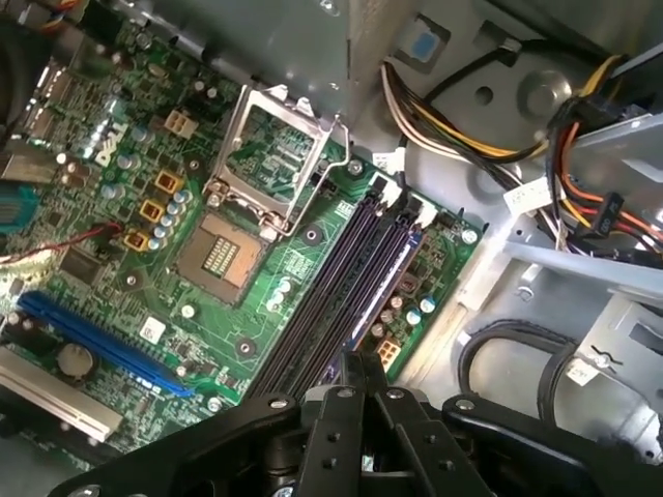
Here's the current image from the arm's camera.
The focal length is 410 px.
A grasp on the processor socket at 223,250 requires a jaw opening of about 3.9 centimeters.
